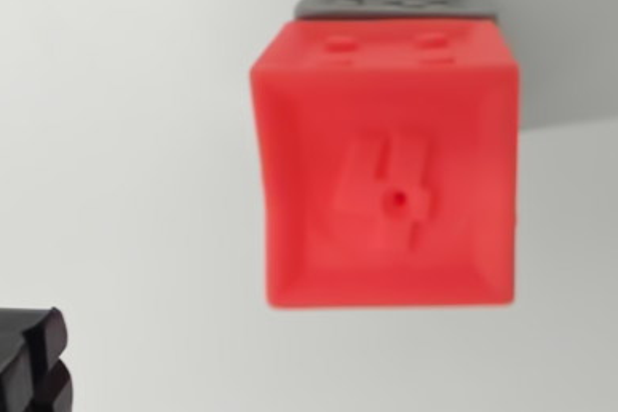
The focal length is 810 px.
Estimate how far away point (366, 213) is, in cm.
16.8
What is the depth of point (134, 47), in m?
0.27
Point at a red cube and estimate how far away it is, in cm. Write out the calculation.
Location: (387, 115)
Edges: (262, 163), (514, 160)
Apparent span = sqrt((514 - 262)^2 + (163 - 160)^2) = 252 px
Physical span: about 5.1 cm
Distance from the camera = focal length * physical span / apparent span = 810 * 5.1 / 252 = 16.4 cm
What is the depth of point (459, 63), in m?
0.16
